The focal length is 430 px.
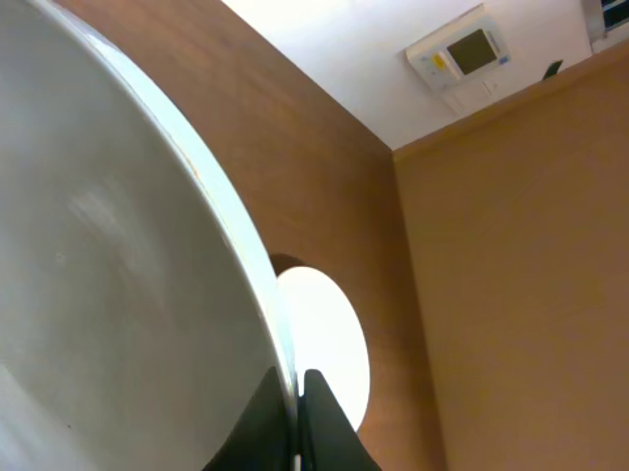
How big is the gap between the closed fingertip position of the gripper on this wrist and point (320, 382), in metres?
0.014

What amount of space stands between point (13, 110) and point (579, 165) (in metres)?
0.762

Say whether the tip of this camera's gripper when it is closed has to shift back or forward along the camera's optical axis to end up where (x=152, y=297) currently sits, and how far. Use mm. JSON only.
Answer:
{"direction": "forward", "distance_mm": 21}

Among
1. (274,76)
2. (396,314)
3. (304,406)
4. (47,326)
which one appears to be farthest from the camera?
(396,314)

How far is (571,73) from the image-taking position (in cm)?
71.7

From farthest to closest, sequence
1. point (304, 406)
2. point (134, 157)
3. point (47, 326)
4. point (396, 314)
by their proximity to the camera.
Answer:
point (396, 314) → point (47, 326) → point (134, 157) → point (304, 406)

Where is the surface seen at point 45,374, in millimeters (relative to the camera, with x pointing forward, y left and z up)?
(140, 92, -48)

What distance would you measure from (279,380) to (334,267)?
1.600ft

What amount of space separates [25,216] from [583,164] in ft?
2.489

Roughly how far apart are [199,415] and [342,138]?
2.099 ft

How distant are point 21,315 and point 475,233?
0.718 meters

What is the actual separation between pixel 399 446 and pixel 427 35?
58.3 cm

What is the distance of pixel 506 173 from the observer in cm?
74.1

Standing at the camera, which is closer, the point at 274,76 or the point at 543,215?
the point at 274,76

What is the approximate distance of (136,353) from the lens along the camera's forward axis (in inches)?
4.93

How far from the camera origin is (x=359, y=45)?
0.639 m

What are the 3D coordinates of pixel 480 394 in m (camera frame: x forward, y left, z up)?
(0.687, -0.262, -0.253)

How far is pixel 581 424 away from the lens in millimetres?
610

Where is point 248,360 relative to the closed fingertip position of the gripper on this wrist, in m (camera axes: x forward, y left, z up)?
(0.012, 0.012, 0.003)

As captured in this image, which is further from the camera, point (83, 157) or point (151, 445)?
point (151, 445)

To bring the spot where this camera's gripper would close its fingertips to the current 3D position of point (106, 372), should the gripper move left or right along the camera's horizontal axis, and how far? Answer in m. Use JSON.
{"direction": "left", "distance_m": 0.061}

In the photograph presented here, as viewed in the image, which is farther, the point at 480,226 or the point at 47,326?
the point at 480,226

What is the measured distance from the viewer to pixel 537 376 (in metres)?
0.650

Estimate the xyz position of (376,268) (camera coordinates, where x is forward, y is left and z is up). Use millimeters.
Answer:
(671, -96, -52)

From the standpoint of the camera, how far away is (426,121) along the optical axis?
80.8 centimetres

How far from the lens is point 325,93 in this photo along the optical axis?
2.339 ft

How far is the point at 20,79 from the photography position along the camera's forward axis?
0.098 meters
